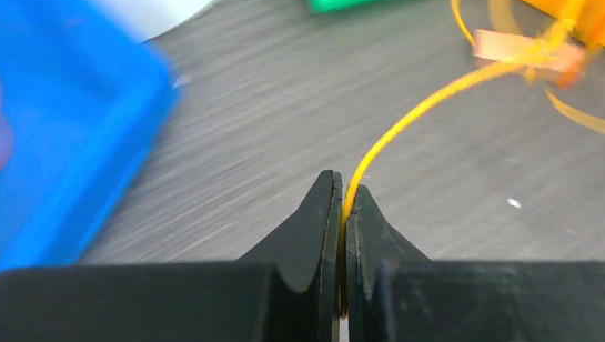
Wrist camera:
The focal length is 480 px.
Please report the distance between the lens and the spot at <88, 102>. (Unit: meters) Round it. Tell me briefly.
Depth: 0.34 m.

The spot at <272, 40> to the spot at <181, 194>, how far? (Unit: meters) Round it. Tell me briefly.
That's roughly 0.13 m.

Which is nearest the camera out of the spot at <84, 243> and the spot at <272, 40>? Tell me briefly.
The spot at <84, 243>, by the look of it.

